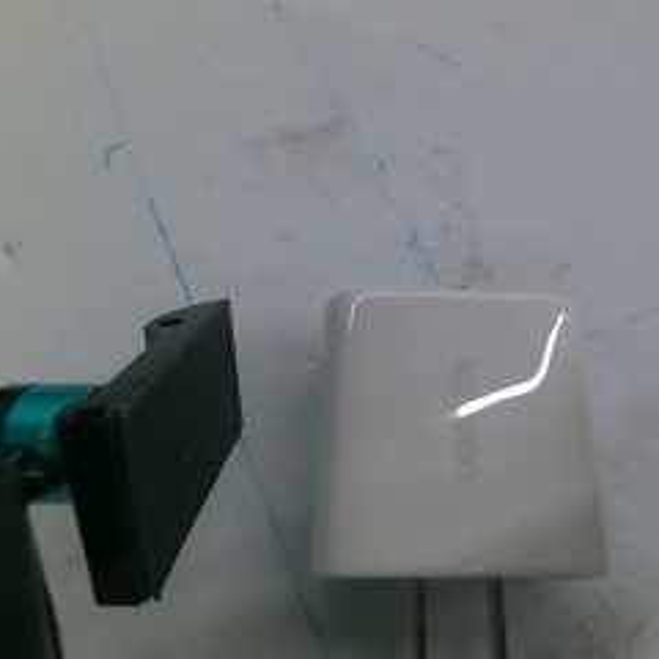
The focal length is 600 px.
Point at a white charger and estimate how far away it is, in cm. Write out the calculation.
Pixel: (457, 495)
Opposite edges: (459, 295), (459, 575)
Span in the image = 575 - 295 = 280 px
Real span ≈ 4.6 cm
Distance = focal length × real span / span in the image = 600 × 4.6 / 280 = 9.9 cm
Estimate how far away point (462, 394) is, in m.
0.098
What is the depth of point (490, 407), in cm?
9.7
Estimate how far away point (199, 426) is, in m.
0.088
